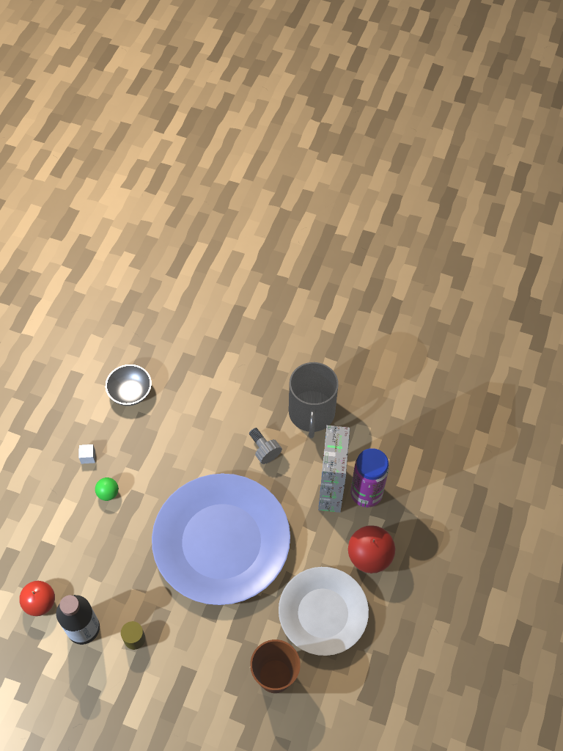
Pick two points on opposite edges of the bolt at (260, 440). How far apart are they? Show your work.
True size ~ 6.8 cm
Endpoints: (252, 430), (273, 458)
Apparent size = sqrt((273 - 252)**2 + (458 - 430)**2) = 35 px
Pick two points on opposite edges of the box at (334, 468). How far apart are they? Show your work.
True size ~ 4.0 cm
Endpoints: (323, 467), (346, 470)
Apparent size = sqrt((346 - 323)**2 + (470 - 467)**2) = 23 px
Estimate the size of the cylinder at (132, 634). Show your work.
True size ~ 5.0 cm
Endpoints: (127, 622), (139, 648)
Apparent size = sqrt((139 - 127)**2 + (648 - 622)**2) = 29 px
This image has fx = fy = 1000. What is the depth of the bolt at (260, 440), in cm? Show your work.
Distance from the camera = focal length * true size / apparent size = 1000 * 6.8 / 35 = 194.3 cm
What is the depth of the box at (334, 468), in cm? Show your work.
Distance from the camera = focal length * true size / apparent size = 1000 * 4.0 / 23 = 173.9 cm
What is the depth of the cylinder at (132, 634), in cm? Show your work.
Distance from the camera = focal length * true size / apparent size = 1000 * 5.0 / 29 = 172.4 cm
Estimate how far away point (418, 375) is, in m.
1.980
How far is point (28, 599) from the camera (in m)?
1.696
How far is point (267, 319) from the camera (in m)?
2.043
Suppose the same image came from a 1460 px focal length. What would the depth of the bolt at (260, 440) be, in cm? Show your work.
Distance from the camera = focal length * true size / apparent size = 1460 * 6.8 / 35 = 283.7 cm
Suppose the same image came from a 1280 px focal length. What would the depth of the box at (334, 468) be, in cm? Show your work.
Distance from the camera = focal length * true size / apparent size = 1280 * 4.0 / 23 = 222.6 cm
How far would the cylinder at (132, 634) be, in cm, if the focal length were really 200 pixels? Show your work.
Distance from the camera = focal length * true size / apparent size = 200 * 5.0 / 29 = 34.5 cm
